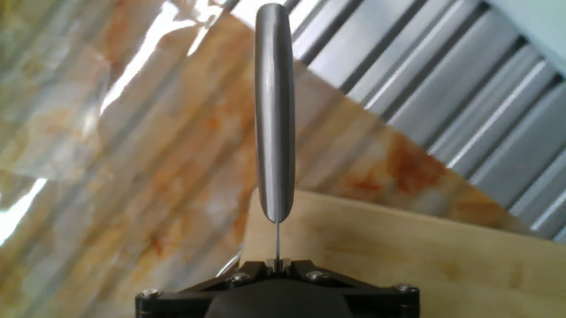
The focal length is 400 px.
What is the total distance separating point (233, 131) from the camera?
1.102ft

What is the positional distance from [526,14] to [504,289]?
208 millimetres

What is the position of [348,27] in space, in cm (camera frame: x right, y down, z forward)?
(5.1, -10.5, 32.8)

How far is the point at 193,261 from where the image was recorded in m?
0.34

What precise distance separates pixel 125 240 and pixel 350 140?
21.1 cm

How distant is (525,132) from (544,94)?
0.03m

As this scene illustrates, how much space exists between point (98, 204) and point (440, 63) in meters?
0.31

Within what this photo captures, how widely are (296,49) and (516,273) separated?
240mm

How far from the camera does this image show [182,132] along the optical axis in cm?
34.0

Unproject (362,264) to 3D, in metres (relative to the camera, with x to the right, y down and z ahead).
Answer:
(0.059, 0.084, 0.306)

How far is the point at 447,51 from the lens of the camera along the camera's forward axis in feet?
1.05

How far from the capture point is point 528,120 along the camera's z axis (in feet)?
1.03

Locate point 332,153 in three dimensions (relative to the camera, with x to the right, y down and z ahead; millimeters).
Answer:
(38, -2, 327)

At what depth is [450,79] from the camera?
0.32 m

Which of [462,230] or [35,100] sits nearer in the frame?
[462,230]

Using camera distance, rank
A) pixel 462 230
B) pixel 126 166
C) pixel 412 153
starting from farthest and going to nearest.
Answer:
pixel 126 166 > pixel 412 153 > pixel 462 230

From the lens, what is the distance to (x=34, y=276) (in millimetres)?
354

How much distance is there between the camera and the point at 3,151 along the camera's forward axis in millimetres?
357

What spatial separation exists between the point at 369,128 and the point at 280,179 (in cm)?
18.4

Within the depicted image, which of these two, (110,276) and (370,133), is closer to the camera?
(370,133)

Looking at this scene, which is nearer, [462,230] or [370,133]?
[462,230]

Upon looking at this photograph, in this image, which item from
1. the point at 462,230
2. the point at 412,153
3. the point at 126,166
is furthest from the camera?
the point at 126,166

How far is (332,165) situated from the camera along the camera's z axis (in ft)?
1.07
